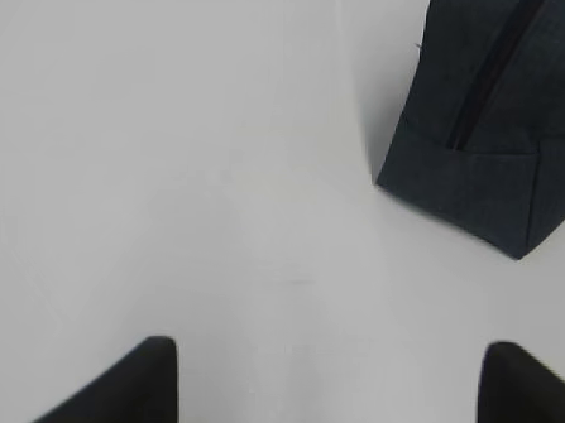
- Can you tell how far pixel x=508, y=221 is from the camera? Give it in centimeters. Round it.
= 41
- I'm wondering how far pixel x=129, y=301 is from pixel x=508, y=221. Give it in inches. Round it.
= 10
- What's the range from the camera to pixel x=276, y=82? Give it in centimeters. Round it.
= 57
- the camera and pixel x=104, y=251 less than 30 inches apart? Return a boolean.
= true
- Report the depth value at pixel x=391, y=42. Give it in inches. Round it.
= 24
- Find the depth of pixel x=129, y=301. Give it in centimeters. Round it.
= 42
